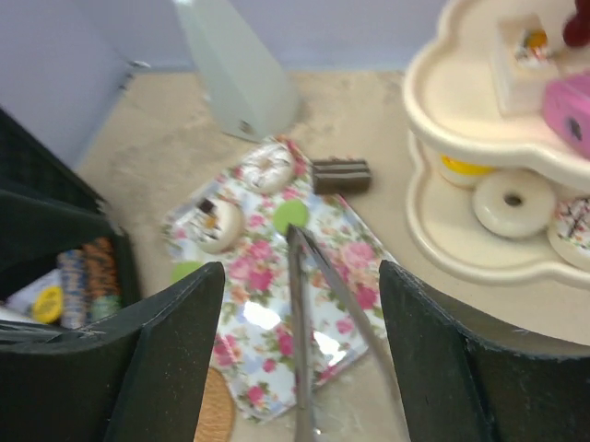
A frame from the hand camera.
Question: Suppose the picture is rotated 270 degrees clockwise. Is the white donut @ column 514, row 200 then in the top or bottom half?
Answer: top

Question: Would shoving the white donut rightward bring it closer to the middle of the picture?
Answer: no

